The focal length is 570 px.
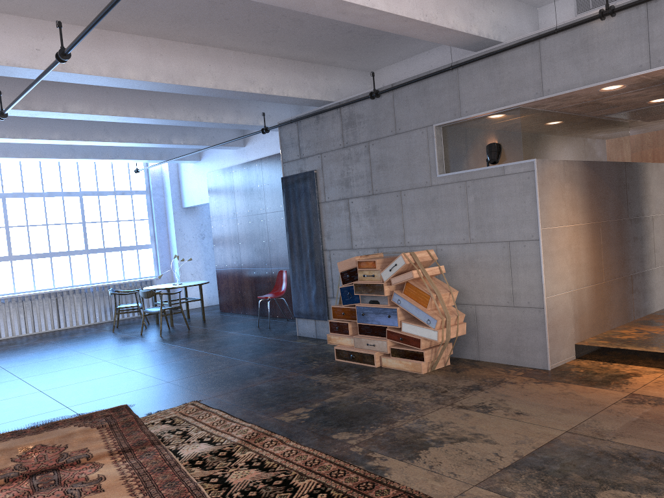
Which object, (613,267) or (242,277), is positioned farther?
(242,277)

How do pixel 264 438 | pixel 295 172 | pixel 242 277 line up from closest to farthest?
1. pixel 264 438
2. pixel 295 172
3. pixel 242 277

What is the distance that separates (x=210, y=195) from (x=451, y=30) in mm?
8406

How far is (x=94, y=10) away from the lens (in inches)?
223

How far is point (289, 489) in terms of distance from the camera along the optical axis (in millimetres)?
3567

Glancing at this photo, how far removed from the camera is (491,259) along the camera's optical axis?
20.5 feet

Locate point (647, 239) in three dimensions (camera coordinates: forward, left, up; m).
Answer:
(7.51, -3.80, 0.29)

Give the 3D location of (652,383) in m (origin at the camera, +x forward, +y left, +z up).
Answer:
(5.12, -2.64, -1.09)

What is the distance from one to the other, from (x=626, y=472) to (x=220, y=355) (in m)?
5.85

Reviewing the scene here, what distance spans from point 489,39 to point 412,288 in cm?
275

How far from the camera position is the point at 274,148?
35.8 ft

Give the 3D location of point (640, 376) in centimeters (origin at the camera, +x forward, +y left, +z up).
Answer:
(536, -266, -107)

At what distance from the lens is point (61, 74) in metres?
5.97

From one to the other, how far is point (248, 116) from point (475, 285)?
508 centimetres

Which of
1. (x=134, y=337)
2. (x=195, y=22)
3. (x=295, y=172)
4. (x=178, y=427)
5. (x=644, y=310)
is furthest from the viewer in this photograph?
(x=134, y=337)

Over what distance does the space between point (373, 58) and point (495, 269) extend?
3.69 metres

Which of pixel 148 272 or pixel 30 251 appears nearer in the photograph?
pixel 30 251

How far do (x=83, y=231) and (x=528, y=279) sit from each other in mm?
10727

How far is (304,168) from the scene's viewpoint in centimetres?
856

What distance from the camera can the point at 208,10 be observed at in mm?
5891

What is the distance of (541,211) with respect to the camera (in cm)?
579

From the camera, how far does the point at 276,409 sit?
17.5 ft

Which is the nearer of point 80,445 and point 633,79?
point 80,445
